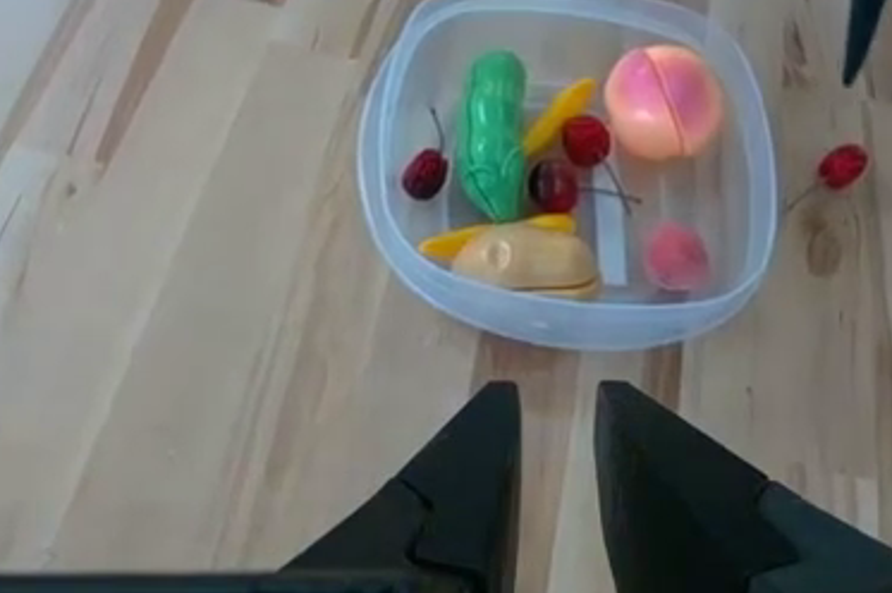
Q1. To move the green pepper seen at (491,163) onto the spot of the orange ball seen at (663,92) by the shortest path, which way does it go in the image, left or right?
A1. right

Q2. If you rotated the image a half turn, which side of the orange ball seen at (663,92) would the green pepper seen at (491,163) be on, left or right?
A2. right

